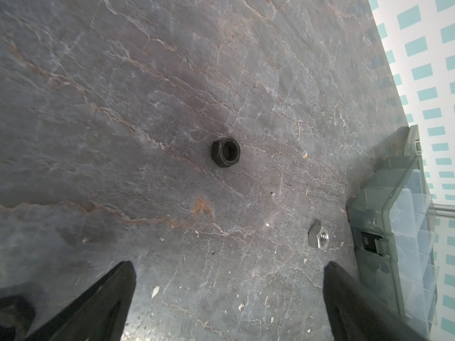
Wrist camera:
Query: Suppose this picture is shown in a mirrored, selfie-style preview. Does the black nut @ (225, 147) appear on the left or right side of the silver nut @ (318, 235)?
Result: Right
Query: Measuring each object's horizontal distance from the right edge of the image, which is closer, the black nut @ (225, 147) or the silver nut @ (318, 235)?
Result: The silver nut
